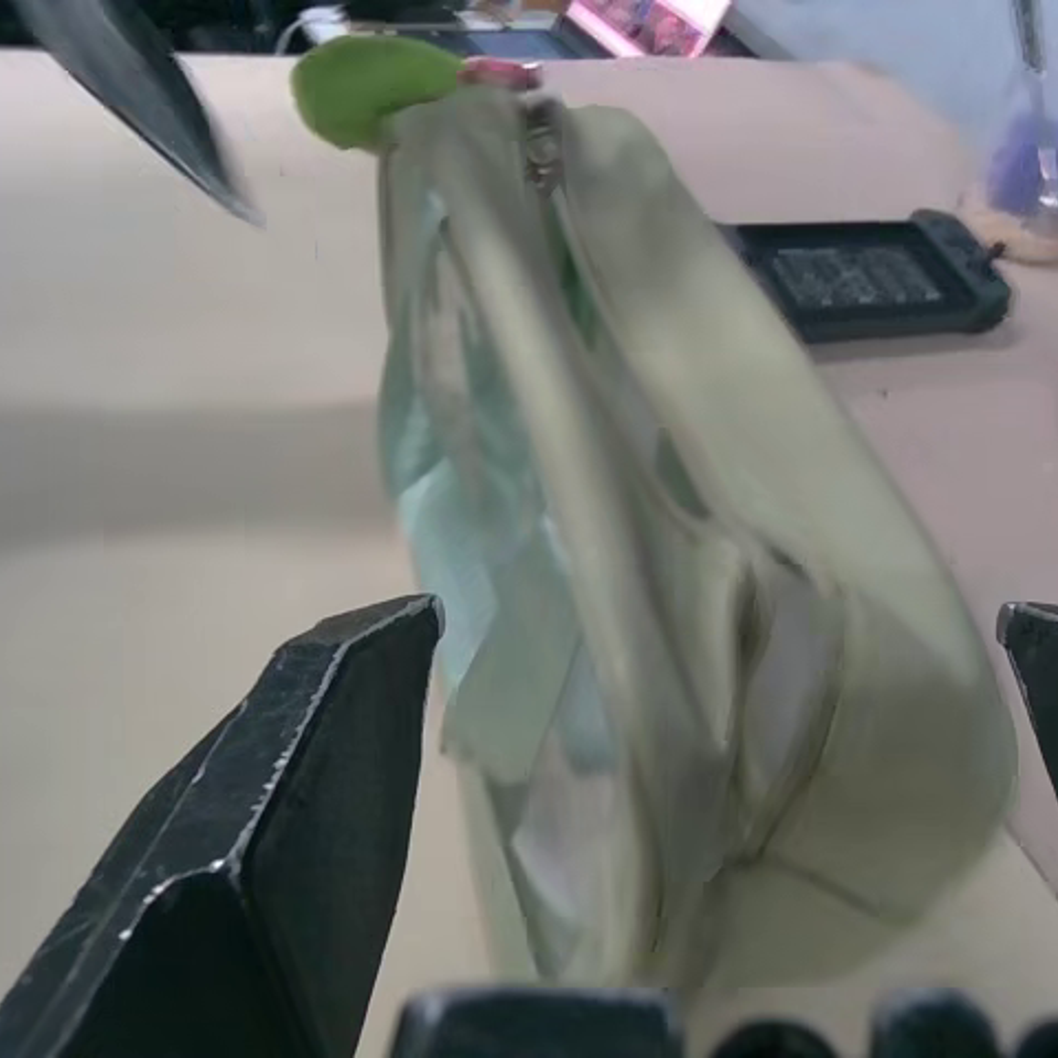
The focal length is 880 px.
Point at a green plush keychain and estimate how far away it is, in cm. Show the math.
Location: (371, 89)
Opposite edges: (307, 127), (420, 40)
Size in the image = sqrt((420 - 307)^2 + (127 - 40)^2) = 143 px
Real size ≈ 4.3 cm
Distance from the camera = focal length * real size / size in the image = 880 * 4.3 / 143 = 26.5 cm
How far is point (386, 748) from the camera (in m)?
0.08
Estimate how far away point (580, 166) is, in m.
0.23
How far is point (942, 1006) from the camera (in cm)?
4.9
